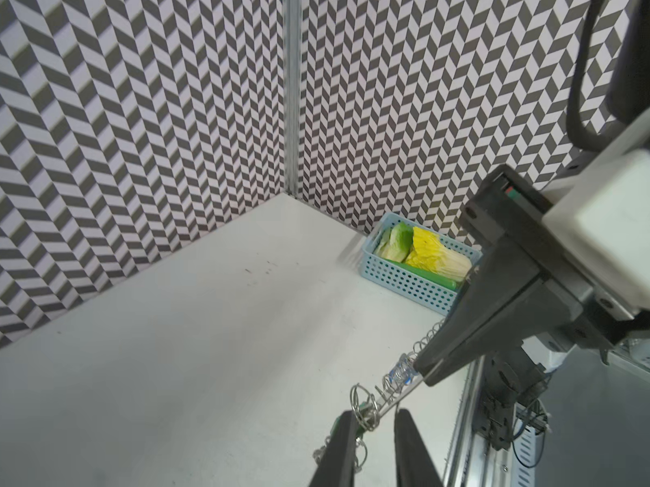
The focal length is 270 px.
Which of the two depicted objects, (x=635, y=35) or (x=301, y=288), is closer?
(x=635, y=35)

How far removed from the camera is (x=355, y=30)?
2.015 feet

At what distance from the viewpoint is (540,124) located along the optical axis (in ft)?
1.654

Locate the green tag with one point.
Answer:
(334, 427)

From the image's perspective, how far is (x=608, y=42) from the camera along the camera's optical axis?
0.409 meters

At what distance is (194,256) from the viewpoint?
69.1cm

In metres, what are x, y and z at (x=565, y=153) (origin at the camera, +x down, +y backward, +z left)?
(-0.173, -0.496, -0.482)

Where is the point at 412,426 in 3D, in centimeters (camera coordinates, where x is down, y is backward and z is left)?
(5.1, -7.5, -2.6)

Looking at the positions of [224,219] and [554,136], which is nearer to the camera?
[554,136]

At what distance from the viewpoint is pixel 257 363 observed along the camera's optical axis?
19.89 inches

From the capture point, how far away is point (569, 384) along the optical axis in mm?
508

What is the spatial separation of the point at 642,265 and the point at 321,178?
80.2cm

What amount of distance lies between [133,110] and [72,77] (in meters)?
0.073

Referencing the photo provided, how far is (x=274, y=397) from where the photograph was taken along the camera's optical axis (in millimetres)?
464

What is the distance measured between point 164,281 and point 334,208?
18.67 inches

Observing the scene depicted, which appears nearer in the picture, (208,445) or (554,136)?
(208,445)

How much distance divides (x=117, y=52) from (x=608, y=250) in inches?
23.46

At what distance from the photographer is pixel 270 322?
57.0 cm
